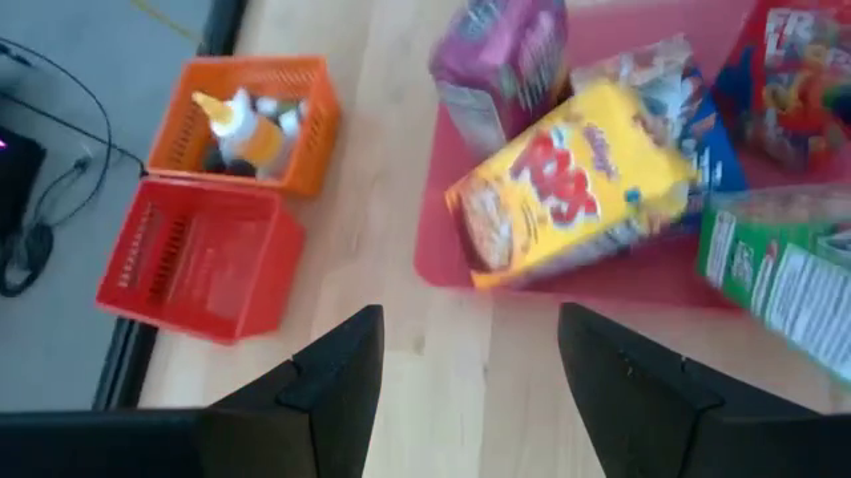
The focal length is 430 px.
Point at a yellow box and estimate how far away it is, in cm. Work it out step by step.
Location: (580, 190)
Opposite edges: (471, 260), (653, 139)
Size in pixels = sqrt((653 - 471)^2 + (260 - 139)^2) = 219 px
Physical size: about 11.9 cm
Distance from the camera = focal length * physical size / size in pixels = 430 * 11.9 / 219 = 23.4 cm
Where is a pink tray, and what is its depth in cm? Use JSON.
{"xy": [648, 276], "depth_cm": 27.2}
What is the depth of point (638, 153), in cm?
21.0
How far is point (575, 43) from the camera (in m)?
0.307
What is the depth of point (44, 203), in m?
1.825
